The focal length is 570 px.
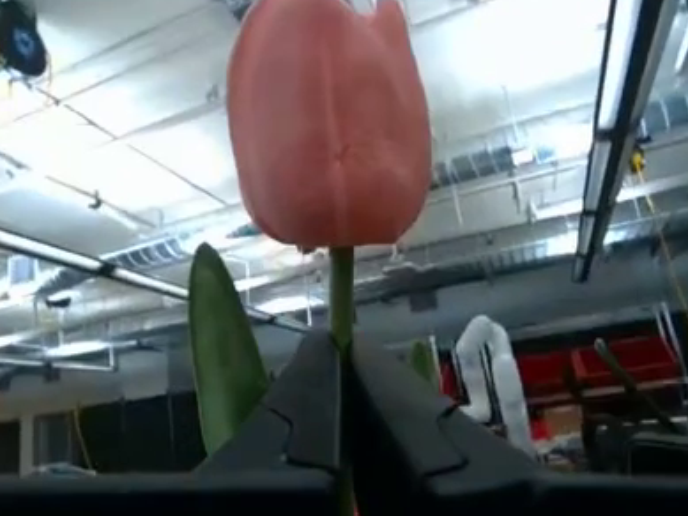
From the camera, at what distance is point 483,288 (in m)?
4.912

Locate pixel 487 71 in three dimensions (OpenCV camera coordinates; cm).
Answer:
(81.3, -106.9, 335.7)

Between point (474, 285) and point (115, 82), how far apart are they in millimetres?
3242

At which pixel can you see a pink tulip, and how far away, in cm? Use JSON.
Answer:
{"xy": [329, 99], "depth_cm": 9.4}

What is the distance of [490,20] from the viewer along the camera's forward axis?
9.866 ft

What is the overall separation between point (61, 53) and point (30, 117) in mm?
554

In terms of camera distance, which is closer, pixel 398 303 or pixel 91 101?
pixel 91 101

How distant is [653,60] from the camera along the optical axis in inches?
78.48

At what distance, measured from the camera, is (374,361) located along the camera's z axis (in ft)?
0.304

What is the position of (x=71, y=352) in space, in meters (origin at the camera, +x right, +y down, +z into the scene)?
(-2.353, 0.817, 4.754)

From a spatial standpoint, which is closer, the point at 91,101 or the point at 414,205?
the point at 414,205

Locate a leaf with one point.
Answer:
[223,352]

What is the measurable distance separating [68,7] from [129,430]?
10.201 ft

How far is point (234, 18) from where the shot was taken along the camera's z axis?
279.2 centimetres

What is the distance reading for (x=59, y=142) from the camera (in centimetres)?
335.8

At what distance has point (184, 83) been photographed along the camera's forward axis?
10.321 feet

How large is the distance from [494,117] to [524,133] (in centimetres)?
23.5

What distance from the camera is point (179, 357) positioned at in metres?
4.694

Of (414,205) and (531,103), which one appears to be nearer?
(414,205)
